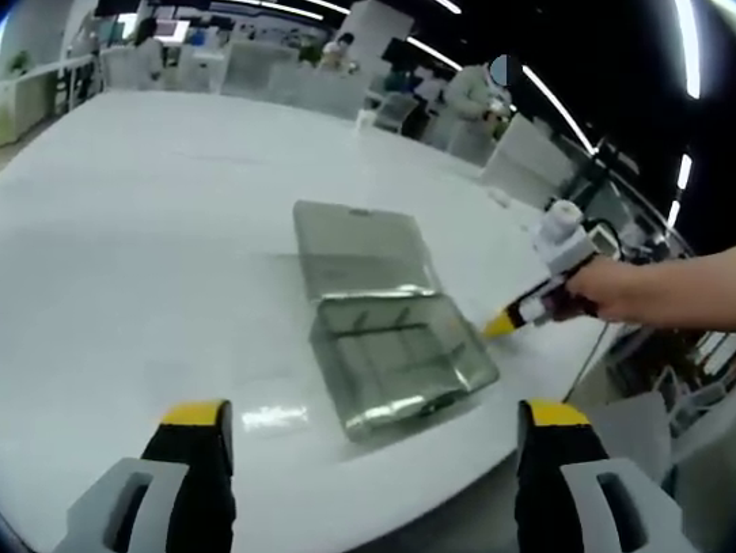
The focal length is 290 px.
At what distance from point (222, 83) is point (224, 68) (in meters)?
0.102

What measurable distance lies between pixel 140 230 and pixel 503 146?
1.261 meters

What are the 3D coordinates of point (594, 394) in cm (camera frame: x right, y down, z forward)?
(190.5, 98.9, 172.1)

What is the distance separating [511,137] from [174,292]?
1.288m

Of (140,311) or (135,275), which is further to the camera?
(135,275)

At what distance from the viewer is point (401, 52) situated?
3.062 meters

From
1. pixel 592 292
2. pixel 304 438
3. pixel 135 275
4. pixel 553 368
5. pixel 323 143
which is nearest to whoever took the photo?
pixel 304 438

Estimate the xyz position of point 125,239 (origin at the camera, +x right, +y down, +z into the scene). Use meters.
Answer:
(-0.285, -0.044, 0.248)

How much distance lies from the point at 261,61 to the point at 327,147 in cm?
124.0

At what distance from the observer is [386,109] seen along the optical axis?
2.603m

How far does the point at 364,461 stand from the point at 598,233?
4.572ft

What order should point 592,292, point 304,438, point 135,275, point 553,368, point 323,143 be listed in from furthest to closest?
point 323,143 → point 553,368 → point 592,292 → point 135,275 → point 304,438

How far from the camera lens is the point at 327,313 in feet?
0.836

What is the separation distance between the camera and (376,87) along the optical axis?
3.602 metres

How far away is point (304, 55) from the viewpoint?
8.255 ft

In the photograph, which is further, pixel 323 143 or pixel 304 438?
pixel 323 143

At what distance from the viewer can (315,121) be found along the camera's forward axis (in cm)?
89.6

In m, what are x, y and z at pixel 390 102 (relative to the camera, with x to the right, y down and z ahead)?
(0.224, -1.771, 2.559)

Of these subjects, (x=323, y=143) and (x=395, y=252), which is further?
(x=323, y=143)

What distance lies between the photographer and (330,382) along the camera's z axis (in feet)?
0.773

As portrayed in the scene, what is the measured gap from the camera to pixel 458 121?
141.8cm

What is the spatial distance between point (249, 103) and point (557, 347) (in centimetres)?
113.8

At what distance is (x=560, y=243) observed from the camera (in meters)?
0.282
